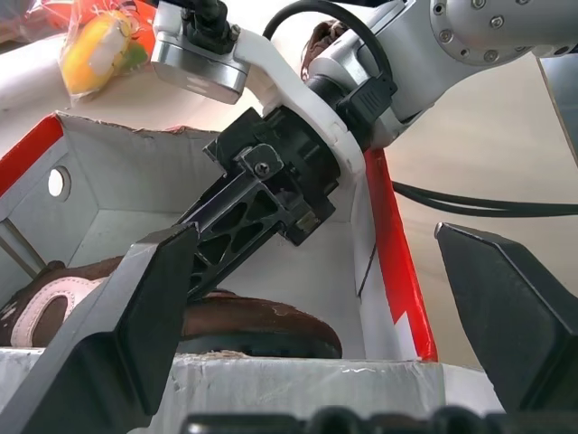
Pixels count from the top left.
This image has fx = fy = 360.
**Question:** How far back from the lens is the spot at 74,236?
1: 0.23 meters
2: 0.91 meters
3: 1.83 meters
4: 0.46 meters
**Answer:** 1

**Question:** So how far is the spot at 549,301 from the spot at 399,365?
1: 0.02 meters
2: 0.05 meters
3: 0.01 meters
4: 0.03 meters
**Answer:** 2

**Question:** What distance separates the spot at 399,365 from the camera?
1: 0.10 meters
2: 0.21 meters
**Answer:** 1

**Question:** Is the spot at 341,60 nearer the camera than the spot at 353,331 is?
1: Yes
2: No
**Answer:** 1

